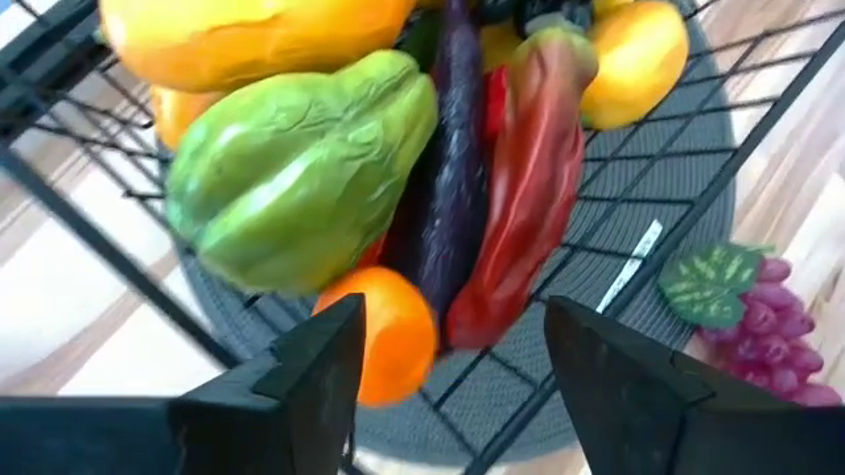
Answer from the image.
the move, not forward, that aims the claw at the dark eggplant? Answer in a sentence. In the plane normal to the approach direction, the tool must move to align with the dark eggplant by 1 mm left and 14 mm up.
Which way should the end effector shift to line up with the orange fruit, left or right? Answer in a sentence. To line up with the orange fruit, the gripper must shift left.
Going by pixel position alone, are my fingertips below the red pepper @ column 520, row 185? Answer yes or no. Yes.
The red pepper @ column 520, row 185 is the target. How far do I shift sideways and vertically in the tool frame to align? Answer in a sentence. To line the gripper up with the red pepper @ column 520, row 185 in its own frame, it should move 22 mm right and 24 mm up.
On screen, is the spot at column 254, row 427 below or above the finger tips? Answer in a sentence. In the photo, the spot at column 254, row 427 is below the finger tips.
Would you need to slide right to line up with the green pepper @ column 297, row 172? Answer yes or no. no
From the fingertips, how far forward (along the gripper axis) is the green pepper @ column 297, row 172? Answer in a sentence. For the fingertips to be even with the green pepper @ column 297, row 172, the arm must advance 16 mm.
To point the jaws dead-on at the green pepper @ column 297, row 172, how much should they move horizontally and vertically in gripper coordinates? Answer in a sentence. To center the green pepper @ column 297, row 172 on the tool axis, the gripper moves 44 mm left and 34 mm up.
